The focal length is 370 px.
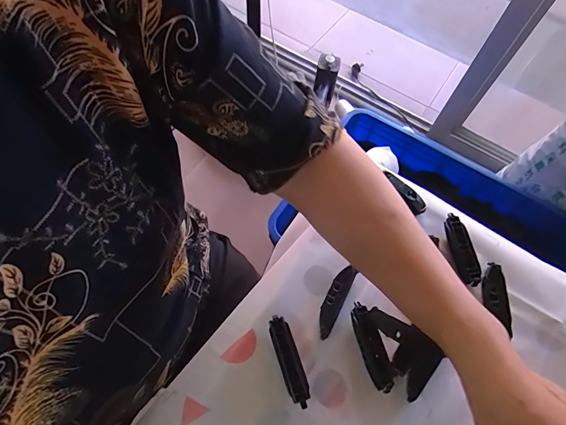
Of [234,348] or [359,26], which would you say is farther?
[359,26]

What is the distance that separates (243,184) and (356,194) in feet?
2.82

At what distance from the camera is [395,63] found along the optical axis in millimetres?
1455

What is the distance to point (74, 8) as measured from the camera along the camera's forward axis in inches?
7.27

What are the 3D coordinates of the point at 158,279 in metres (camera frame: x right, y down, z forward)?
(-0.110, 0.059, 0.323)

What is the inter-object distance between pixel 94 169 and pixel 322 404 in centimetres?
28.1

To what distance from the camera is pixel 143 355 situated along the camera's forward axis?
13.75 inches

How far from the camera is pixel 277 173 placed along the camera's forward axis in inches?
12.05

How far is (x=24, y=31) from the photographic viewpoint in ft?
0.57

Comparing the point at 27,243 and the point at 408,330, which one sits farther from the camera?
the point at 408,330

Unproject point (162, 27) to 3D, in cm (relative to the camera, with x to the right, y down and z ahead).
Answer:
(-6.9, -10.6, 21.2)

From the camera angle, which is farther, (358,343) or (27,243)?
(358,343)

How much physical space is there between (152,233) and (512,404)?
0.28 metres

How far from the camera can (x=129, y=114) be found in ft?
0.77

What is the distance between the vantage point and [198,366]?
0.36m

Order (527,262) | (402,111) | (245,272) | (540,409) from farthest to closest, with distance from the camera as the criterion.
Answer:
(402,111)
(245,272)
(527,262)
(540,409)

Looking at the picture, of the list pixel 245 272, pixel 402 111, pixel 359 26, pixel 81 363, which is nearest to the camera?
pixel 81 363

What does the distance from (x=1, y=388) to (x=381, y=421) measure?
302 mm

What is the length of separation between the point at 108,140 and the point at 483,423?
310 millimetres

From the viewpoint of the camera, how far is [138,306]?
1.029 ft

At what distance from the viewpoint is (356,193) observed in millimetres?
294

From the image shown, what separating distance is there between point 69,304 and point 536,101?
160.5 centimetres

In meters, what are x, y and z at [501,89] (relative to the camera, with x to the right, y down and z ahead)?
(0.809, -0.455, 1.363)
